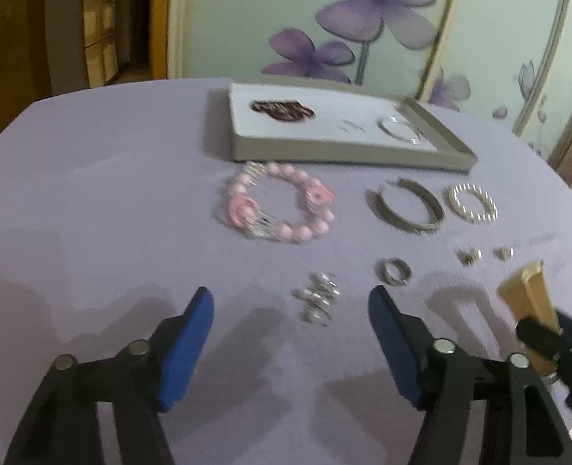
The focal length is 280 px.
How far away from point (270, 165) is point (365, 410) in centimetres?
19.1

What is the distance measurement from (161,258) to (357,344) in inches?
5.01

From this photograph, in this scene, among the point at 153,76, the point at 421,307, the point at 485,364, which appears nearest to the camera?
the point at 485,364

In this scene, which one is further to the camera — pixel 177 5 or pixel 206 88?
pixel 177 5

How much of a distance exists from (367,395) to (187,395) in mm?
90

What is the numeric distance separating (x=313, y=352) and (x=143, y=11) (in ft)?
13.169

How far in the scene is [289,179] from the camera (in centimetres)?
23.2

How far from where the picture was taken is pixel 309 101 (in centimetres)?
36.1

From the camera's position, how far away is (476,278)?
18.7 centimetres

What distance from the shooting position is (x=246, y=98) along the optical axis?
338 mm

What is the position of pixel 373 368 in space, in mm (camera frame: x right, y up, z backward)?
(47, -74, -134)

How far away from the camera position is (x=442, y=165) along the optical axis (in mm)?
282

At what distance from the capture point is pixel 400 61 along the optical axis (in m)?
0.727

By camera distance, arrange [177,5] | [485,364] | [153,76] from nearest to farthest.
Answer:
[485,364] < [177,5] < [153,76]

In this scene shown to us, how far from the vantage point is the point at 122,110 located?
29.2 cm

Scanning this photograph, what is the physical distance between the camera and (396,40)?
67.0cm

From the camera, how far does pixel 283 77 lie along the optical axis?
355mm

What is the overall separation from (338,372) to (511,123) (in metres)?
1.599

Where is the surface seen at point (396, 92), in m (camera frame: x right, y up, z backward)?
(0.376, 0.475, -0.815)

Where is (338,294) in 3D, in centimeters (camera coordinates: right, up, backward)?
(3.1, -3.7, -16.4)

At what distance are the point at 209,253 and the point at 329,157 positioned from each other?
14.4 cm

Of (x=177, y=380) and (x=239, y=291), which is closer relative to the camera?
(x=177, y=380)
